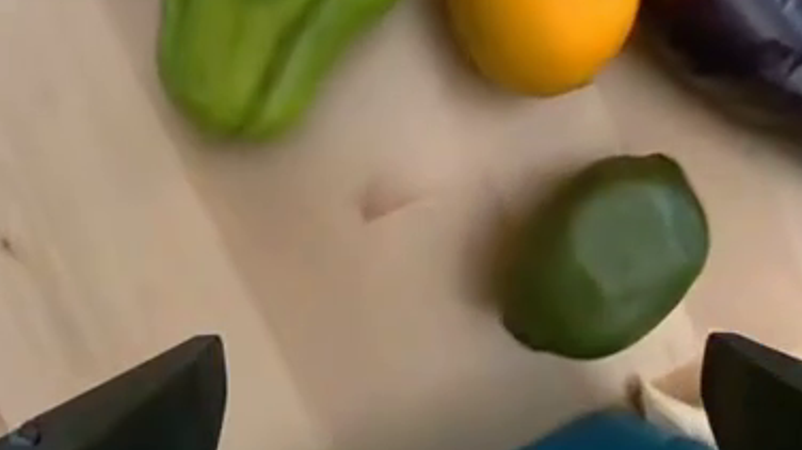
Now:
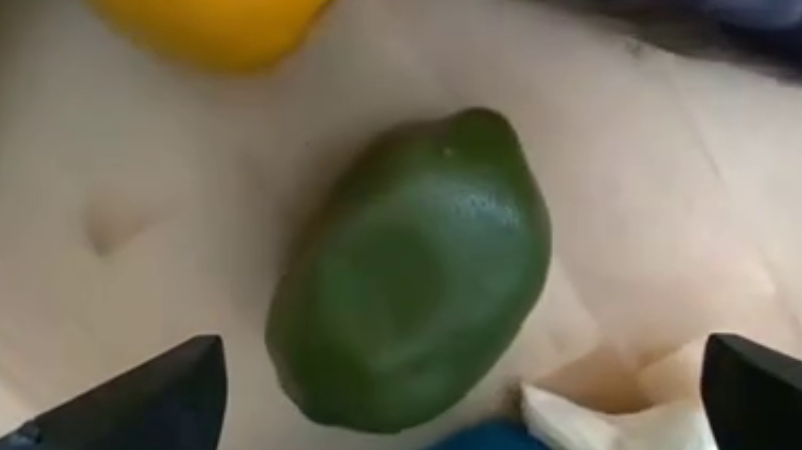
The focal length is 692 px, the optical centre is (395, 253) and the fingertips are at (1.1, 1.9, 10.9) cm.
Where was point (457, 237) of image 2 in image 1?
[662, 219]
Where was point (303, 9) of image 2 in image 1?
[600, 58]
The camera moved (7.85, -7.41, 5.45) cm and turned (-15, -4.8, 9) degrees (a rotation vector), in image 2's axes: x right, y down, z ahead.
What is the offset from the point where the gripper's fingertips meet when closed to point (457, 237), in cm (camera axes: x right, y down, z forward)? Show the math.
In image 1: (662, 219)
Lens distortion: small
With the camera's turn undone = (662, 219) rotated by (15, 4.8, -9) degrees = (725, -25)
Disparity in x = 725 - 457 = 268 px
Pixels from centre = 725 - 395 = 330 px
Depth = (focal length * move right - pixels from centre * move ahead) / disparity = (692 * 7.85 - 330 * 5.45) / 268 = (5432.2 - 1798.5) / 268 = 3633.7 / 268 = 13.6 cm
Right of the camera = (x - centre x) * depth / focal length = (457 - 395) * 13.6 / 692 = 1.2 cm
Down from the camera = (y - centre y) * depth / focal length = (237 - 253) * 13.6 / 692 = -0.3 cm
Offset = (right, down, depth) - fingertips = (1.2, -0.3, 13.6) - (1.1, 1.9, 10.9) = (0.1, -2.2, 2.7) cm
Would the fingertips close on that exact spot? no
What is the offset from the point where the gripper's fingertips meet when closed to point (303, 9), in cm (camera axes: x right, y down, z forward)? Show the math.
In image 1: (600, 58)
Lens distortion: small
With the camera's turn undone = (600, 58) rotated by (15, 4.8, -9) degrees = (642, -209)
Disparity in x = 642 - 303 = 339 px
Pixels from centre = 642 - 395 = 247 px
Depth = (focal length * move right - pixels from centre * move ahead) / disparity = (692 * 7.85 - 247 * 5.45) / 339 = (5432.2 - 1346.15) / 339 = 4086.05 / 339 = 12.1 cm
Right of the camera = (x - centre x) * depth / focal length = (303 - 395) * 12.1 / 692 = -1.6 cm
Down from the camera = (y - centre y) * depth / focal length = (9 - 253) * 12.1 / 692 = -4.3 cm
Offset = (right, down, depth) - fingertips = (-1.6, -4.3, 12.1) - (1.1, 1.9, 10.9) = (-2.7, -6.2, 1.2) cm
Would the fingertips close on that exact spot? no
